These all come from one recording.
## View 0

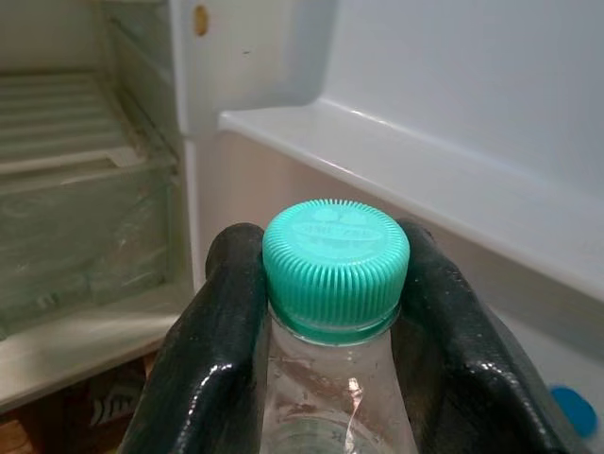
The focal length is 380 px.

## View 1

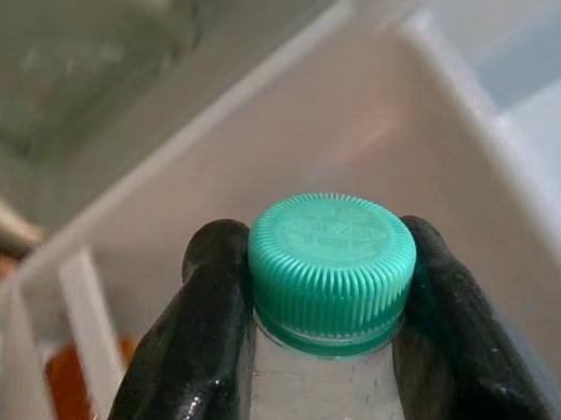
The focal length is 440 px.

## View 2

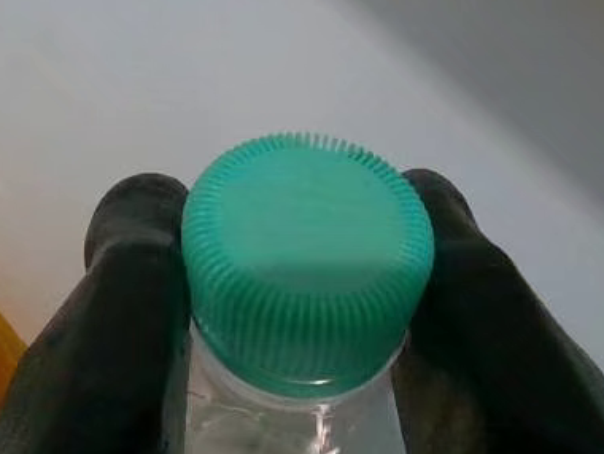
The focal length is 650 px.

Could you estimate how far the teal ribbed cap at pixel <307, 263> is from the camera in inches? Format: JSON {"answer_in": 3}
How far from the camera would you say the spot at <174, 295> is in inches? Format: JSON {"answer_in": 3}
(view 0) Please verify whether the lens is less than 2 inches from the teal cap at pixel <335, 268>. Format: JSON {"answer": false}
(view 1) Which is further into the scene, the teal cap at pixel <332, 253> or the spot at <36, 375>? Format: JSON {"answer": "spot at <36, 375>"}
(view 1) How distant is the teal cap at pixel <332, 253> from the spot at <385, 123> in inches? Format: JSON {"answer_in": 6}
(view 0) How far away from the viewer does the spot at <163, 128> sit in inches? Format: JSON {"answer_in": 19}
